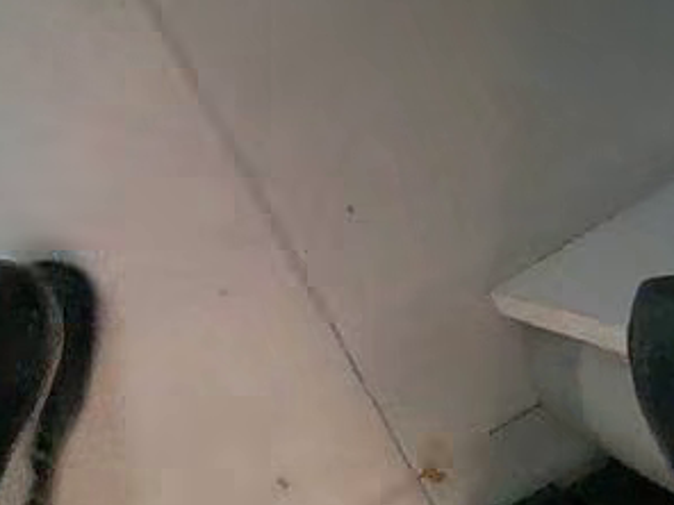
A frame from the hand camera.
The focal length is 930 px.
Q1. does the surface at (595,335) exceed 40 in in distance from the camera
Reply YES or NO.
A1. NO

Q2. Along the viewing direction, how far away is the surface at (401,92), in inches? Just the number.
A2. 22.4

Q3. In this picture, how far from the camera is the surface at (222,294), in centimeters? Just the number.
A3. 56.9

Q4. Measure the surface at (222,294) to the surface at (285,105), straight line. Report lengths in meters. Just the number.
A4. 0.123

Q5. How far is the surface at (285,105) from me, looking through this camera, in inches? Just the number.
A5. 22.1

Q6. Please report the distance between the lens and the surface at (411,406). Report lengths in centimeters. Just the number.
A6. 59.3

